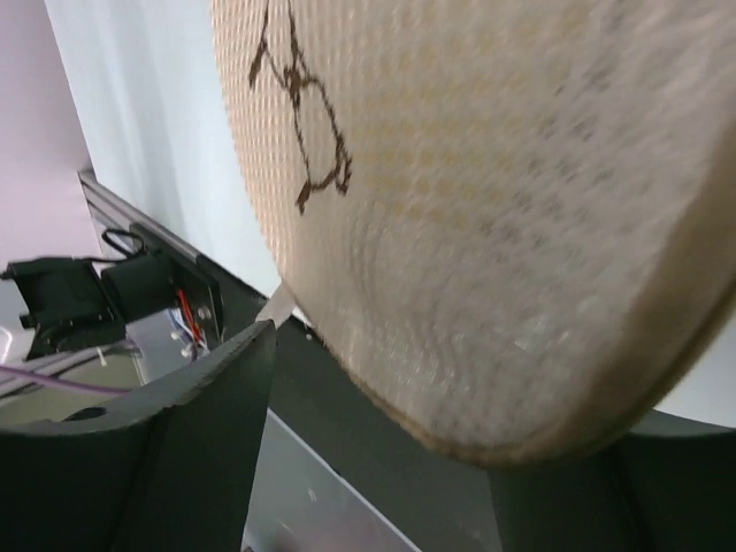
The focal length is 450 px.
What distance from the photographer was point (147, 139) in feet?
1.421

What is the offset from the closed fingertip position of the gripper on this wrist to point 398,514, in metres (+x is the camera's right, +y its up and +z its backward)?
(0.022, -0.156, -0.179)

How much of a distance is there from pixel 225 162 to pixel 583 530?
0.325 metres

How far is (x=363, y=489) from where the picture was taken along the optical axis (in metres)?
0.352

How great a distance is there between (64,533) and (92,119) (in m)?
0.602

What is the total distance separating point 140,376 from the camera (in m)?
0.844

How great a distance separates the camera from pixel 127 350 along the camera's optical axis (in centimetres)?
79.5

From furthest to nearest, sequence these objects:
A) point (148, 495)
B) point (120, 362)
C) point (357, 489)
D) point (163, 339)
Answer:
point (120, 362), point (163, 339), point (357, 489), point (148, 495)

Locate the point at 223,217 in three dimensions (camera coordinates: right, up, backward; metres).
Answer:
(-0.119, 0.047, -0.372)

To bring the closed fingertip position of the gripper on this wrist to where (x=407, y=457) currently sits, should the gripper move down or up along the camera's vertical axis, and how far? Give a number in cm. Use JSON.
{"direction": "down", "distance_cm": 10.1}

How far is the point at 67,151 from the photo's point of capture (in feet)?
2.099

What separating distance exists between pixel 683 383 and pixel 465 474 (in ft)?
0.451

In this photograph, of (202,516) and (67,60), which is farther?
(67,60)

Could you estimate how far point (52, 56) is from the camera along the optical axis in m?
0.587

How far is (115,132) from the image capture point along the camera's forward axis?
1.623 ft

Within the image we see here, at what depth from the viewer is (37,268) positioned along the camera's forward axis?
39.2 centimetres

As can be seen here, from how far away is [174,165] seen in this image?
0.406 meters

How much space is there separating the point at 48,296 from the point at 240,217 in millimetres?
188

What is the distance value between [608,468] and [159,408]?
7.1 centimetres

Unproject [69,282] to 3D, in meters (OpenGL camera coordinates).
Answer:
(-0.268, -0.006, -0.405)

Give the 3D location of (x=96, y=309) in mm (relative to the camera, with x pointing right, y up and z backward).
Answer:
(-244, -31, -404)

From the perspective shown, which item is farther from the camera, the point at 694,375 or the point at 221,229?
the point at 221,229

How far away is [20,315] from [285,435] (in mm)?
242

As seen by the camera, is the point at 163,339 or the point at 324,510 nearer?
the point at 324,510

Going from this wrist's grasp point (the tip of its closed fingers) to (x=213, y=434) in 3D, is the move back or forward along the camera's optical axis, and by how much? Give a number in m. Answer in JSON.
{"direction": "back", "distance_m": 0.055}

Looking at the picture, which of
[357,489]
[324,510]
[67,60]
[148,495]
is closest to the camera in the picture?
[148,495]

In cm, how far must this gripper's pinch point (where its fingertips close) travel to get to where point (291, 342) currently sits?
21.8
